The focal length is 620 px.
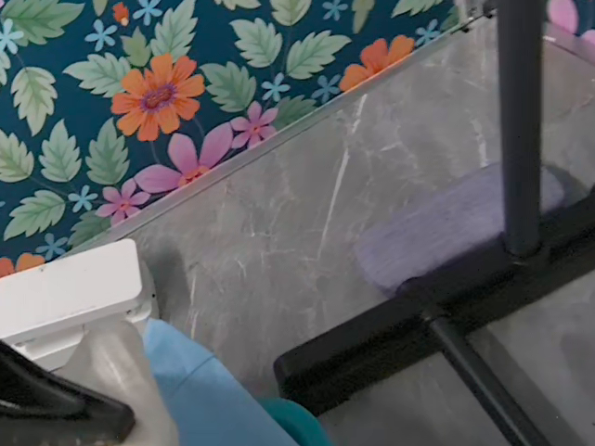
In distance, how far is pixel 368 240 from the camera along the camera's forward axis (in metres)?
0.543

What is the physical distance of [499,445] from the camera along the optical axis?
45.7 centimetres

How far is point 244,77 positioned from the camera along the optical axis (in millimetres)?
686

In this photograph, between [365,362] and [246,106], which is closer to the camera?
[365,362]

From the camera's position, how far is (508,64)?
352mm

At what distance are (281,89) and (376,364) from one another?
0.351 meters

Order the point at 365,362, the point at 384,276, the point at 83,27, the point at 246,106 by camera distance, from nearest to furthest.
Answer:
the point at 365,362, the point at 384,276, the point at 83,27, the point at 246,106

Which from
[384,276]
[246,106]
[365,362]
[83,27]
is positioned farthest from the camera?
[246,106]

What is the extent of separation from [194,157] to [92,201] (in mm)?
127

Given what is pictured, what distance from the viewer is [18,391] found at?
0.571ft

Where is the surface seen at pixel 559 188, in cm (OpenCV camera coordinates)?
(19.1, -2.7, 55.1)

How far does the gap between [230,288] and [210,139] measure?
0.200 m

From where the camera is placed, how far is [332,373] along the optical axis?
47.0 cm

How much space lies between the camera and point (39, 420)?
154 millimetres

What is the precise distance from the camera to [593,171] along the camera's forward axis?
0.586 metres

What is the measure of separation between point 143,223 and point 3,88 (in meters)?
0.198

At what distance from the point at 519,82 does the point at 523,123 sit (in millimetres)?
25

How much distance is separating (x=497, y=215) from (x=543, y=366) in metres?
0.104

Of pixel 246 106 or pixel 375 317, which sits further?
pixel 246 106

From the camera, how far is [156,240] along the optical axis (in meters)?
0.636

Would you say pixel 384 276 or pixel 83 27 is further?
pixel 83 27

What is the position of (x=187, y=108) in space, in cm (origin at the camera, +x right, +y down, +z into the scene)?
(-12.1, -11.8, 67.1)

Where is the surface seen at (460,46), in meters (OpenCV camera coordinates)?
(0.158, -0.171, 0.704)
